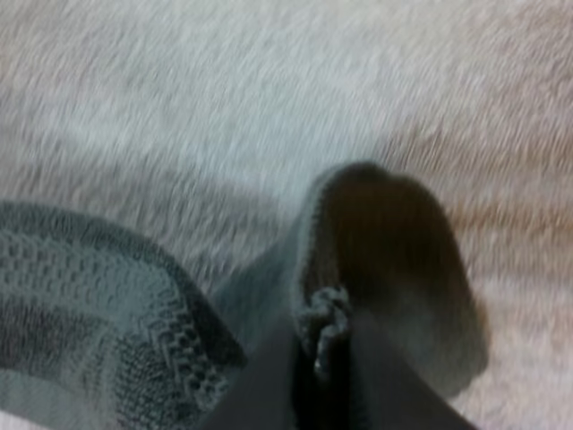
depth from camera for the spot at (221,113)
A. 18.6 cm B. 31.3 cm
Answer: B
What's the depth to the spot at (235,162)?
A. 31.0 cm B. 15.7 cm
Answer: A
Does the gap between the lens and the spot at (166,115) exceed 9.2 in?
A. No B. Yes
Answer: B
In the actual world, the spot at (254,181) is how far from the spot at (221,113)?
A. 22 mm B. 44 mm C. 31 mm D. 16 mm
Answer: B
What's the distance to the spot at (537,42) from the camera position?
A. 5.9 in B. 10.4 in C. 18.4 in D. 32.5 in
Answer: B
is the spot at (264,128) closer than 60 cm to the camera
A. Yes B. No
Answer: A
